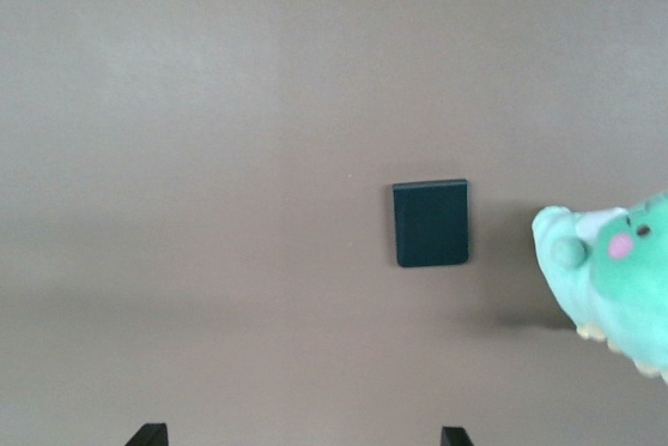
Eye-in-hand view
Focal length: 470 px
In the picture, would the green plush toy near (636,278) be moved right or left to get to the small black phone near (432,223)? left
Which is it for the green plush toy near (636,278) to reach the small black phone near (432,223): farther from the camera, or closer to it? farther
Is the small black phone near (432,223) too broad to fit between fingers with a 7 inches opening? No.
